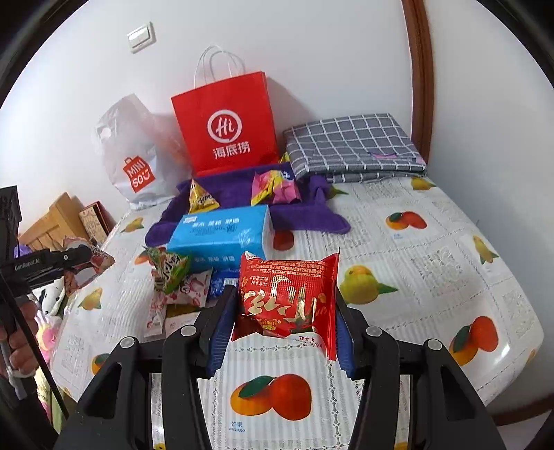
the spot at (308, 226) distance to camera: 351 millimetres
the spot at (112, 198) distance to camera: 664 millimetres
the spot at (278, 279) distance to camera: 105 millimetres
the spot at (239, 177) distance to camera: 516 millimetres
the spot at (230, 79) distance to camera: 374 millimetres
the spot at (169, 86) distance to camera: 435 millimetres
